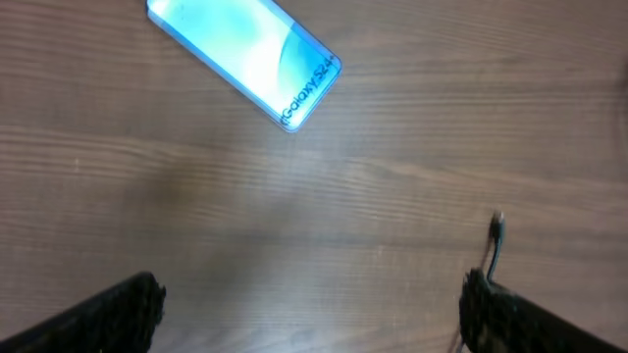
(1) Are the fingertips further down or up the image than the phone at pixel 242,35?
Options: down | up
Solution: down
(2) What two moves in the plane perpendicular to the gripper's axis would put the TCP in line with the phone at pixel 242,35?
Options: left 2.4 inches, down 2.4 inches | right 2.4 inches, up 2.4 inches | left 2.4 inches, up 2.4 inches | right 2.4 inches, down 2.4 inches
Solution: left 2.4 inches, up 2.4 inches
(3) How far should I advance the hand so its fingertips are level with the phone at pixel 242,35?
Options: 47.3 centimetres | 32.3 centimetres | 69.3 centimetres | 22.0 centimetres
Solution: 22.0 centimetres
